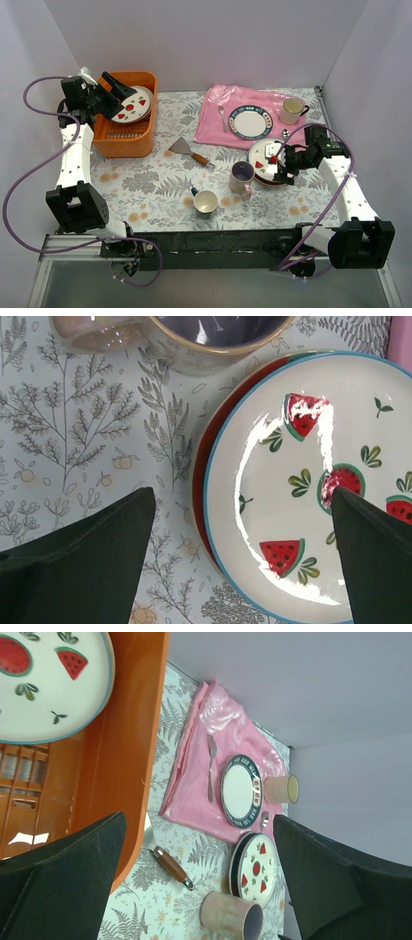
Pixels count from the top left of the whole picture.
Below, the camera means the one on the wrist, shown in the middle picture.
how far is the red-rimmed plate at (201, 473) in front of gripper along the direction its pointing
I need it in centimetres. 6.8 centimetres
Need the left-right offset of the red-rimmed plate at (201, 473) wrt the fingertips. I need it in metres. 0.030 metres to the left
